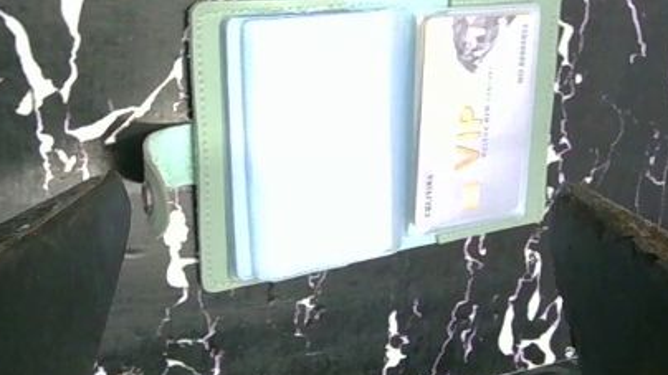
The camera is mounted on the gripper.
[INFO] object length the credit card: 9 cm
